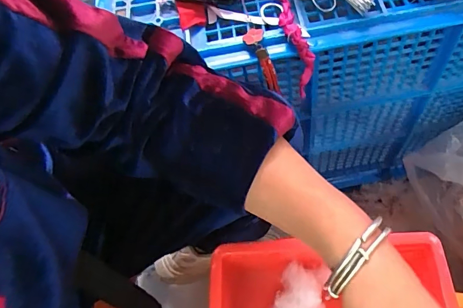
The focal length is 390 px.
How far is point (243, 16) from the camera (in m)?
0.447
